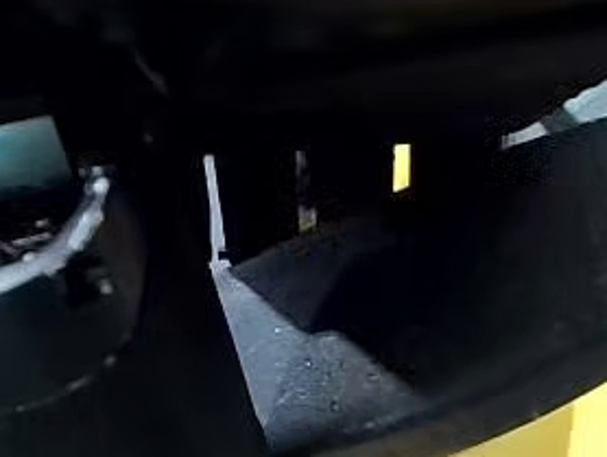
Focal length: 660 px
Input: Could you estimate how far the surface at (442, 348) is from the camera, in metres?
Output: Roughly 0.085 metres.
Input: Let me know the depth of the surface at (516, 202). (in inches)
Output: Its depth is about 3.7 inches.
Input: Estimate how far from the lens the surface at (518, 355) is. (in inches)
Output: 3.2 inches.
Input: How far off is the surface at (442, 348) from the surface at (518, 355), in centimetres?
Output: About 0.9 centimetres.
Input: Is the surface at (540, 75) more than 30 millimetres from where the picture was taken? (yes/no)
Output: yes
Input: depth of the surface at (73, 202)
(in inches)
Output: 2.6 inches or so.
